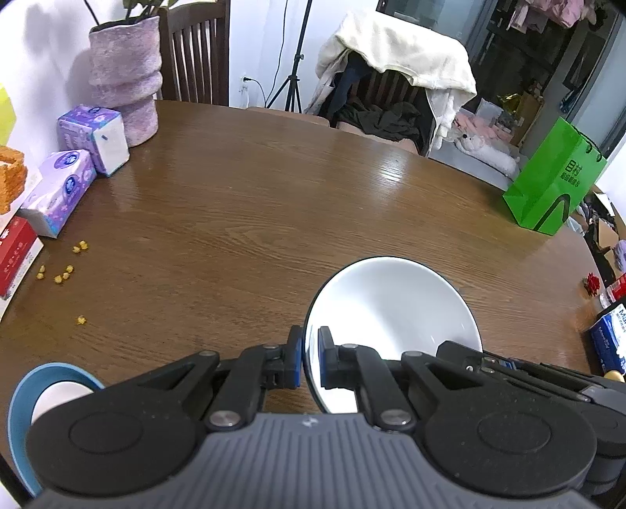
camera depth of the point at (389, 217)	46.1 cm
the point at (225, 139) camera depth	49.9 cm
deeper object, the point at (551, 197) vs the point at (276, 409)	the point at (551, 197)
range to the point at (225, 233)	37.6 cm
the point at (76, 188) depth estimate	32.8 cm
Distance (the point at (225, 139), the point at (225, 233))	23.3 cm
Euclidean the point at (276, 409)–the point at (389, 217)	33.6 cm
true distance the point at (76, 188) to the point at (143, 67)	21.9 cm
